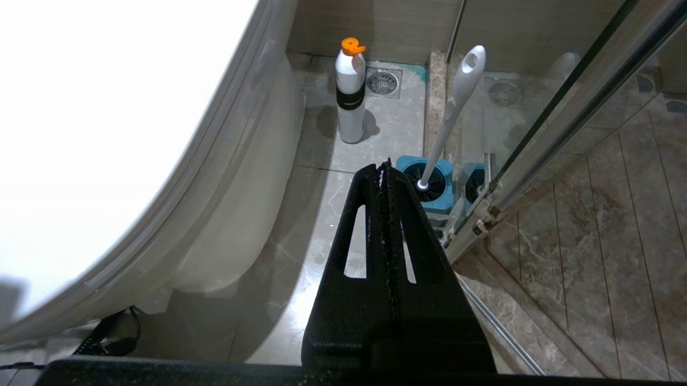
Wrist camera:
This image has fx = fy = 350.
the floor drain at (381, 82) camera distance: 35.1 in
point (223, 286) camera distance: 26.9 in
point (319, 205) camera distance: 29.6 in
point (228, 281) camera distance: 26.9 in
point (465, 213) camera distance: 19.6 in
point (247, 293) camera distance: 26.9 in
